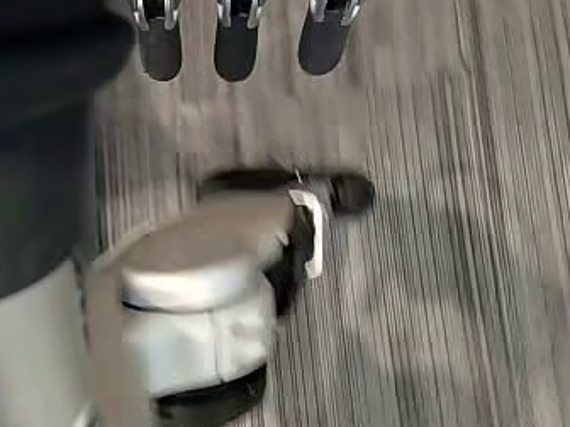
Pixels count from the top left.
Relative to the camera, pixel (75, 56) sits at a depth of 6.0 cm.
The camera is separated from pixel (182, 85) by 62.1 cm.
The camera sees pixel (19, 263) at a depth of 8.2 cm.
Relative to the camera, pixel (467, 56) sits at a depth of 64.7 cm.
